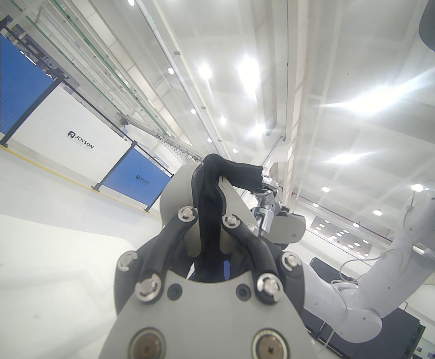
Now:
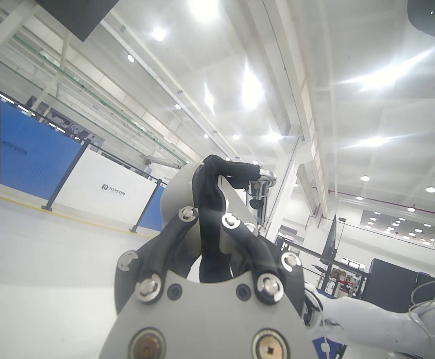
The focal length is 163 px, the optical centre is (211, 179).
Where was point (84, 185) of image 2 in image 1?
[48, 128]
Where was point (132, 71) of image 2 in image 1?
[128, 15]
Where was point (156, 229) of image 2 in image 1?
[121, 193]
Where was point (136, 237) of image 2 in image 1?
[98, 196]
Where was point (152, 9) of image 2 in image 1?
out of view
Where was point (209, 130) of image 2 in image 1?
[198, 104]
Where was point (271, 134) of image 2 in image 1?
[256, 127]
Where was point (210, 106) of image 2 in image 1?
[206, 80]
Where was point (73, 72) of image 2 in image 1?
[62, 0]
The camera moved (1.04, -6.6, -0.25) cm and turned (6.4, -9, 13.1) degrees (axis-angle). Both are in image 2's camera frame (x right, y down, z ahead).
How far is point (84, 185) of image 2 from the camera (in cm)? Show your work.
Same point in image 1: (48, 128)
Lens distortion: too large to triangulate
Depth by eye ≈ 254.5 cm
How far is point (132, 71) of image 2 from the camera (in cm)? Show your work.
Same point in image 1: (128, 15)
Lens distortion: too large to triangulate
Depth by eye ≈ 437.6 cm
